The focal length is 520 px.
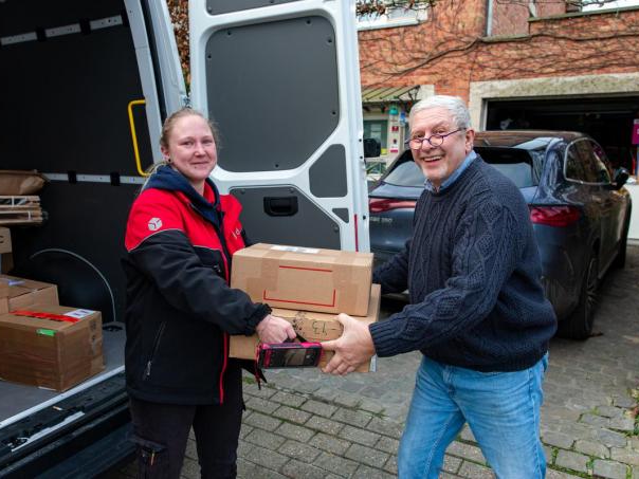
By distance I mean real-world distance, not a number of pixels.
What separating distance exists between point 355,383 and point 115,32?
9.11 feet

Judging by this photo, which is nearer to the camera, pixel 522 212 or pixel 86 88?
pixel 522 212

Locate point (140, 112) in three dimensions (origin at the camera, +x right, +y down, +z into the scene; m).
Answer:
(-0.99, -0.70, 2.85)

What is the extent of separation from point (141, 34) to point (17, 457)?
1.91 m

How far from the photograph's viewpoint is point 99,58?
9.74 feet

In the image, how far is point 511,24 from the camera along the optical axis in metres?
12.1

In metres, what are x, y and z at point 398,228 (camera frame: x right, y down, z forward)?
(0.68, -0.09, 4.44)

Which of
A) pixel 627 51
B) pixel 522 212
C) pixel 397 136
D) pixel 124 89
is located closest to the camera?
pixel 522 212

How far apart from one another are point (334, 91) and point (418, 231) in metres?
1.05

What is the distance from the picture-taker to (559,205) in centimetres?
397

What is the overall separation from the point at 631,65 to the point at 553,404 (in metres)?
8.50

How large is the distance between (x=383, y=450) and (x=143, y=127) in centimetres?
227

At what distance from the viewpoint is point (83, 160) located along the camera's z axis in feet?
10.8

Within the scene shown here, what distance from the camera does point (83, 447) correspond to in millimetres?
2020

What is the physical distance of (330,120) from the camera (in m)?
2.68

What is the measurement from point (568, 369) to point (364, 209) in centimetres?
242

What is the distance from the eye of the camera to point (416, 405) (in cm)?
202

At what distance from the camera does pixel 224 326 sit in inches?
62.7

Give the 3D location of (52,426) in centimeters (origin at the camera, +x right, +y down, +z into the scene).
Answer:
(-105, 74, 203)

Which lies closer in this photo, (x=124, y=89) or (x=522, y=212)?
(x=522, y=212)

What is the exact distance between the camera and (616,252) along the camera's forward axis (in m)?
6.25

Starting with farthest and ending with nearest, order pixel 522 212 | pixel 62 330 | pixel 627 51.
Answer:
1. pixel 627 51
2. pixel 62 330
3. pixel 522 212

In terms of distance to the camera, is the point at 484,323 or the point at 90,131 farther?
the point at 90,131
